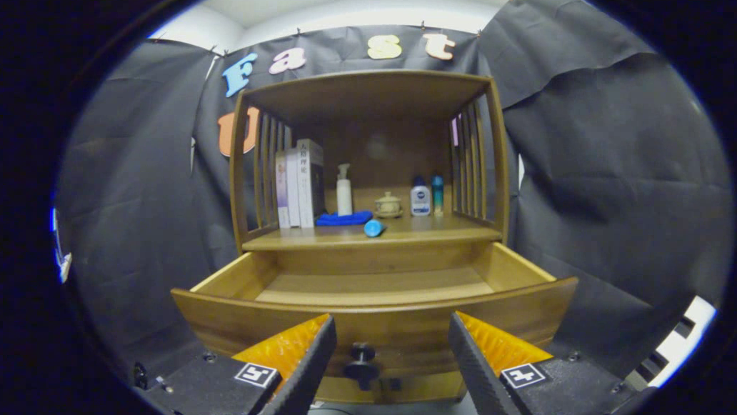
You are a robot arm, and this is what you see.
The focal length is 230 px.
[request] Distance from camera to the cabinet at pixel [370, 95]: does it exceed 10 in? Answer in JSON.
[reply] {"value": true}
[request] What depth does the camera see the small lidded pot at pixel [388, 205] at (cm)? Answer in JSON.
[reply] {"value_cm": 68.5}
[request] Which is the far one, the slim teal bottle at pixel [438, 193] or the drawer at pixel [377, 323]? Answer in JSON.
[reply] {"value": "slim teal bottle"}
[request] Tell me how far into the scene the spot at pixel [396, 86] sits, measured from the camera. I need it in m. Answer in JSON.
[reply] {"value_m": 0.472}
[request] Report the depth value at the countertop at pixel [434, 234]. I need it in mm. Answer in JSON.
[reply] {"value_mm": 446}
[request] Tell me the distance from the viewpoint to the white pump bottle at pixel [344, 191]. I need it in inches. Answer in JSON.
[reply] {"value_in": 28.8}
